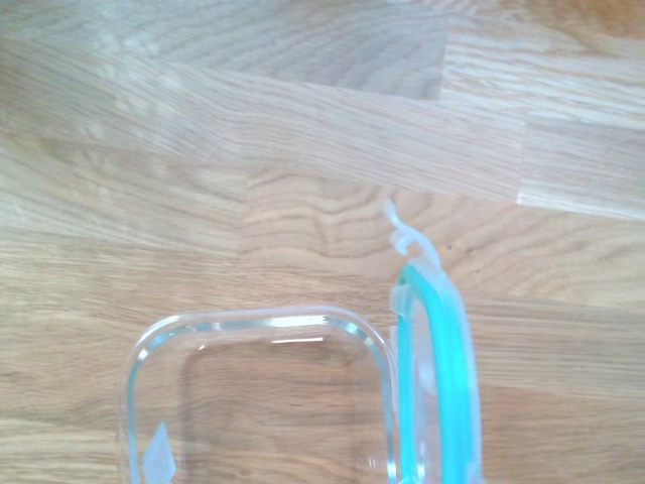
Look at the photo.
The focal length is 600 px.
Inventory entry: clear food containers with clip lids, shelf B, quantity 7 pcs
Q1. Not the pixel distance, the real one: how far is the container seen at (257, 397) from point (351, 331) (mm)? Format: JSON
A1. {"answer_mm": 62}

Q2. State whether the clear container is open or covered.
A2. Open

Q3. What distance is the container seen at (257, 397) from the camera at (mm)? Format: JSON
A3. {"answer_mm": 330}

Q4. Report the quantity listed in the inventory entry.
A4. 7 pcs

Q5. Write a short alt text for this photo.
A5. Clear food container and its lid on a wooden surface

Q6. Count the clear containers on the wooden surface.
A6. There is one clear container.

